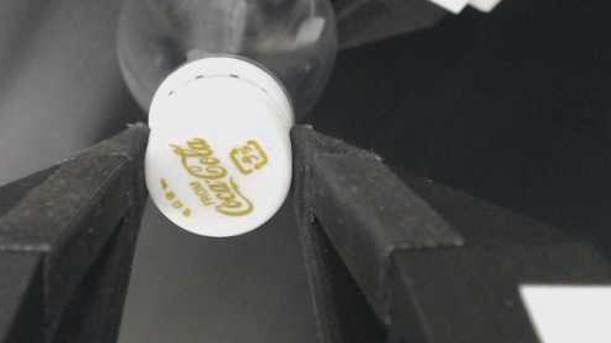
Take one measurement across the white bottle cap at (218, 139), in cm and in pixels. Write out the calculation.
Physical span ≈ 3.8 cm
Opposite edges: (215, 236), (222, 57)
Span in the image = √((222 − 215)² + (236 − 57)²) = 179 px
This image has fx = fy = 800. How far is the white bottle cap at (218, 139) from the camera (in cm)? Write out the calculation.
Distance from the camera = focal length × physical span / span in the image = 800 × 3.8 / 179 = 17.0 cm
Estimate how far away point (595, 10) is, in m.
0.347
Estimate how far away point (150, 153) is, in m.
0.159
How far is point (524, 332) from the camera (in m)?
0.077
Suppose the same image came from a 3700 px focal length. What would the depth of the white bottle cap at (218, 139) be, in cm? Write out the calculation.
Distance from the camera = focal length × physical span / span in the image = 3700 × 3.8 / 179 = 78.5 cm
